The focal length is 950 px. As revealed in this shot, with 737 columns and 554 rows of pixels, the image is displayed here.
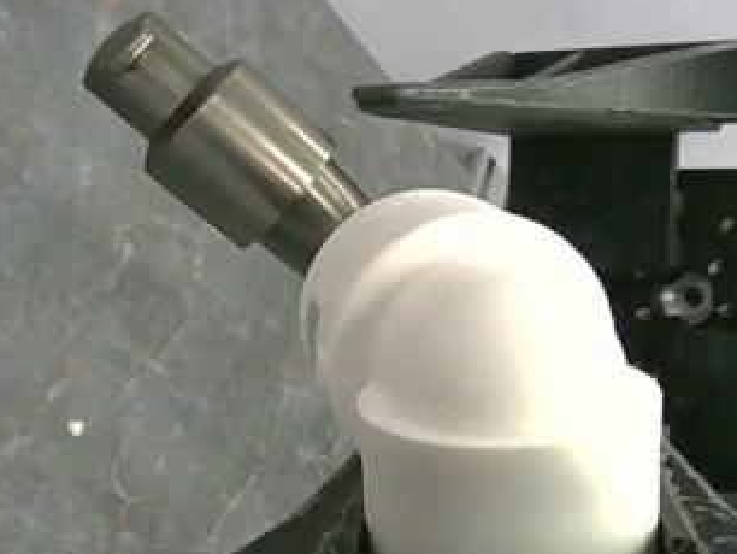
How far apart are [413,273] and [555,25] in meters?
0.71

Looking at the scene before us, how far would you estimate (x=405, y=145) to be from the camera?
29.70 inches

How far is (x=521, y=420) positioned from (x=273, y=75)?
22.97 inches

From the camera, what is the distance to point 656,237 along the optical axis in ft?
0.81

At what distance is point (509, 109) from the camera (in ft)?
0.70

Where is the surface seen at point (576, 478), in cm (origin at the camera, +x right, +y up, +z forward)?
(2.2, -2.1, 9.5)

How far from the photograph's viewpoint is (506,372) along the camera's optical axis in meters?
0.10

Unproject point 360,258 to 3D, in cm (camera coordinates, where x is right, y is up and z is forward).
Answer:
(-0.1, 0.2, 11.9)

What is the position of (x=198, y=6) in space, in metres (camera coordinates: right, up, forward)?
(-0.104, 0.169, 0.626)

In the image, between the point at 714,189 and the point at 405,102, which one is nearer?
the point at 405,102

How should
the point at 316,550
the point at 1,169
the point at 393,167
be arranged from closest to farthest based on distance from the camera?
1. the point at 316,550
2. the point at 1,169
3. the point at 393,167

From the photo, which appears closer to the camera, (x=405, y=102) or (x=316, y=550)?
(x=316, y=550)

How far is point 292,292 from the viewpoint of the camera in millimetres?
557

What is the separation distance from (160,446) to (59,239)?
0.338ft

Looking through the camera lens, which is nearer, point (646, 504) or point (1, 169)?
point (646, 504)

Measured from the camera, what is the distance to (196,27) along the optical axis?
61.3cm

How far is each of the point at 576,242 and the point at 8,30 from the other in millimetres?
342

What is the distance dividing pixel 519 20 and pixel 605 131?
0.56 meters

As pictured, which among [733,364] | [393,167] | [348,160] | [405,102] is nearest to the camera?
[405,102]

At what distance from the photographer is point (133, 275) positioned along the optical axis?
18.59 inches

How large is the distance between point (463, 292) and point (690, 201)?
0.17m

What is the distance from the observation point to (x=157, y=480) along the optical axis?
0.42 meters

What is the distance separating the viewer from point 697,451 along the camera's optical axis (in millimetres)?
239
